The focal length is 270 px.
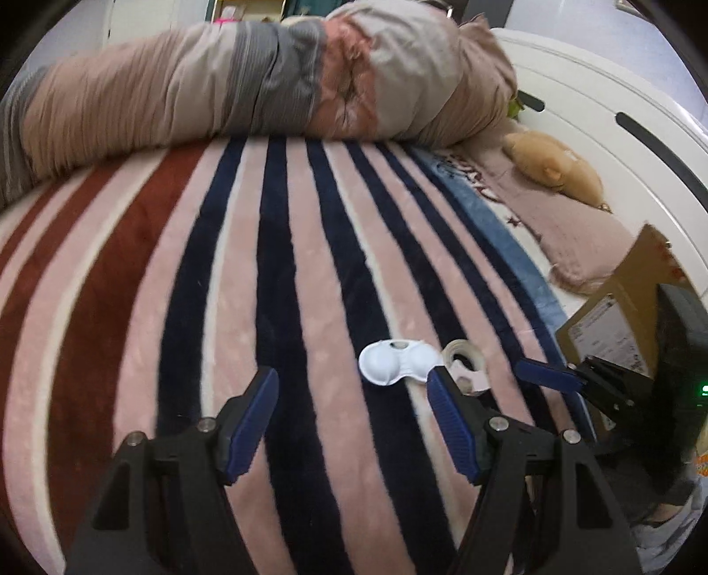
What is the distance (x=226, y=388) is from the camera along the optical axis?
0.149m

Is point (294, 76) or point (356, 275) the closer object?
point (356, 275)

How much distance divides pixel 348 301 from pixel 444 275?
0.365ft

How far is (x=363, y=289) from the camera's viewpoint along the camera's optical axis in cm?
22.7

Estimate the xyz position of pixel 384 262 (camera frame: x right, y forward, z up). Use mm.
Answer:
(30, 255, 35)

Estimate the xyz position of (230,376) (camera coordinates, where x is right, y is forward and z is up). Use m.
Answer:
(-0.078, 0.155, -0.049)

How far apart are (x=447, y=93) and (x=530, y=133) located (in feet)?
1.034

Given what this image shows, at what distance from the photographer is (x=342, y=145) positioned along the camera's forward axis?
1.460 ft

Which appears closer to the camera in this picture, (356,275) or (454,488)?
(454,488)

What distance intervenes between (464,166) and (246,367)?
59.2cm

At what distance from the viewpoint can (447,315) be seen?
9.12 inches

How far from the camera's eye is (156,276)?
0.604 feet

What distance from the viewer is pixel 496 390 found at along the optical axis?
19.3 cm

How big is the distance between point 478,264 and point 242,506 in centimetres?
32.1

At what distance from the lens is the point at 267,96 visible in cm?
32.5

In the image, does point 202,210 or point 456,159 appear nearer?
point 202,210

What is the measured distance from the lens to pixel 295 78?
12.56 inches

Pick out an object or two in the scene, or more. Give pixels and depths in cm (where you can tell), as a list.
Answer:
- clear tape roll (465, 352)
- striped blanket (221, 274): 20.3 cm
- rolled duvet (266, 89): 31.2 cm
- pink blanket (567, 230): 32.9 cm
- white headboard (598, 97)
- tan plush toy (558, 170): 35.5 cm
